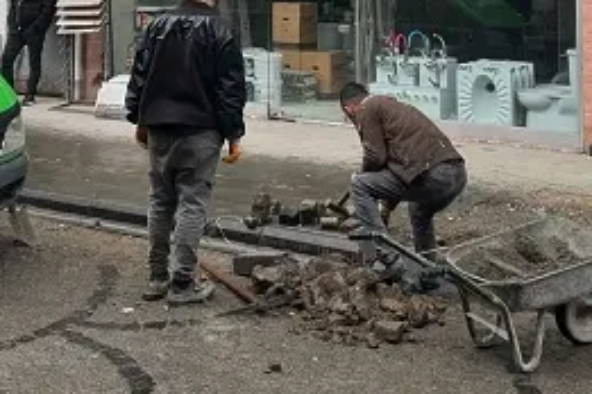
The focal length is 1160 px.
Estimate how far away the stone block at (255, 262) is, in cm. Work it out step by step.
Edge pixels: (232, 259), (286, 257)
Real size ≈ 31.7 cm
Size in the image = √((286 − 232)² + (259 − 257)²) = 54 px
Distance from the camera = focal length × real size ÷ size in the image = 1160 × 31.7 ÷ 54 = 681.0 cm
